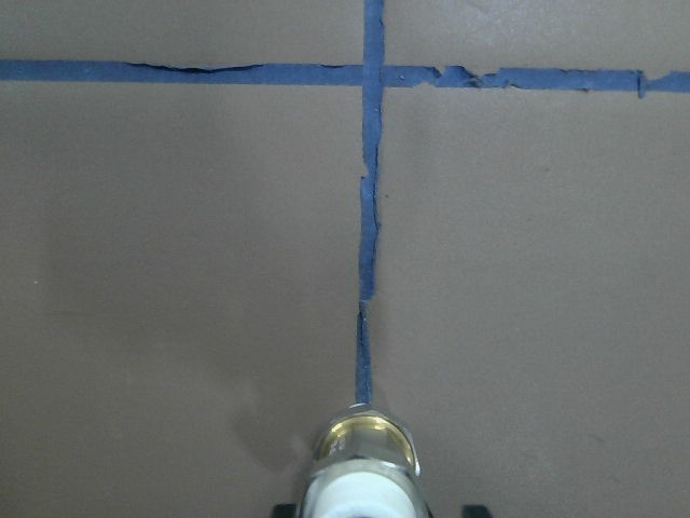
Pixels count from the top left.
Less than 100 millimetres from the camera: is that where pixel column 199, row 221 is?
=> nope
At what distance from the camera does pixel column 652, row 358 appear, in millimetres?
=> 231 millimetres
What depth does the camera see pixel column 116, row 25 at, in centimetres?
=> 24 centimetres
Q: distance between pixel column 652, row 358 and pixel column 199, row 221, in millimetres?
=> 219 millimetres
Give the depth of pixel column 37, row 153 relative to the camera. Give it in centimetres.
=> 24 centimetres
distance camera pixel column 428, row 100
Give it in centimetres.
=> 23 centimetres
